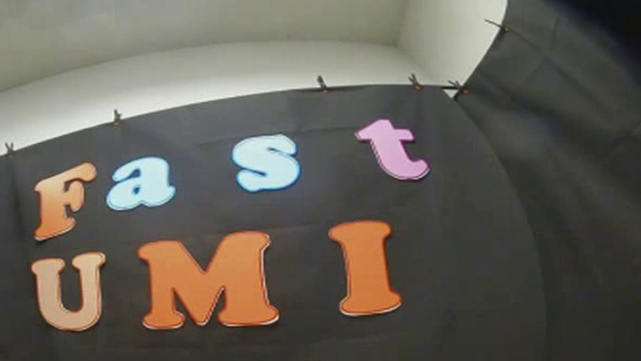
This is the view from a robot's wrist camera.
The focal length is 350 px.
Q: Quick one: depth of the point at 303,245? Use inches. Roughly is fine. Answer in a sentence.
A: In camera coordinates, the point at 303,245 has a depth of 33 inches.
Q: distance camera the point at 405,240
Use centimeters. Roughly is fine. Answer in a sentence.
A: Seen from the camera, the point at 405,240 lies at a depth of 89 centimeters.
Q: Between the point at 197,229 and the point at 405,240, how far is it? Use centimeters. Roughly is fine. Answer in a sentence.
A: The distance from the point at 405,240 to the point at 197,229 is 55 centimeters.
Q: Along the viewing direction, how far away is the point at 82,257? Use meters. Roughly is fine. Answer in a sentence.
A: The point at 82,257 sits 0.76 meters from the camera.
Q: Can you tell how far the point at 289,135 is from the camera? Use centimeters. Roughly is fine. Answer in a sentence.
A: Measured from the camera, the point at 289,135 is 99 centimeters away.
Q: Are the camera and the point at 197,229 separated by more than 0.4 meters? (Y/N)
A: Y
